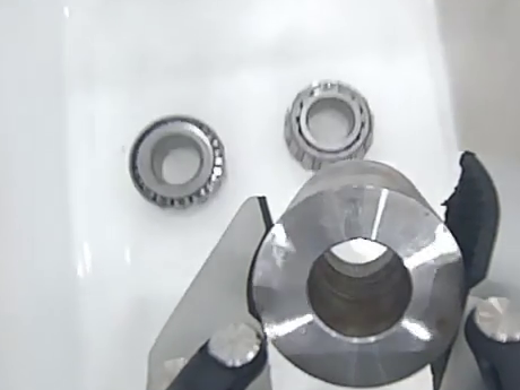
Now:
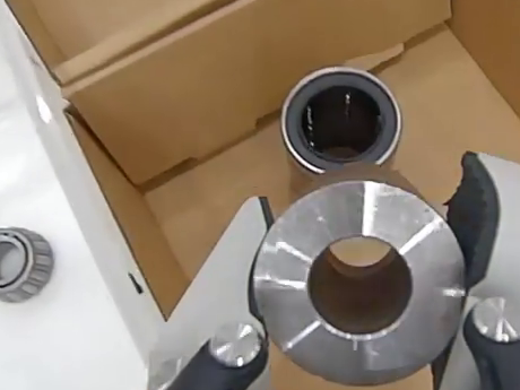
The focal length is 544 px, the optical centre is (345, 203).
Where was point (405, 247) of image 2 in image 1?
moved
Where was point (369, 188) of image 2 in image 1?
moved
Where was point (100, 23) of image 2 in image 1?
out of view
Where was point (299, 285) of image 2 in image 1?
moved
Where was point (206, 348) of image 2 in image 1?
on the gripper
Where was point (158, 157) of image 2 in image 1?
out of view
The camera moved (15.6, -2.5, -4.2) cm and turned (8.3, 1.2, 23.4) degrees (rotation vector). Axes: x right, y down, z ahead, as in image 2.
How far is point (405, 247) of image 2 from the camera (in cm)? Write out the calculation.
Match in image 1: it moved, so can't triangulate
Estimated depth ≈ 10.3 cm
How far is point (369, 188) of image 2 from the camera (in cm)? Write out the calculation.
Match in image 1: it moved, so can't triangulate
Estimated depth ≈ 10.3 cm
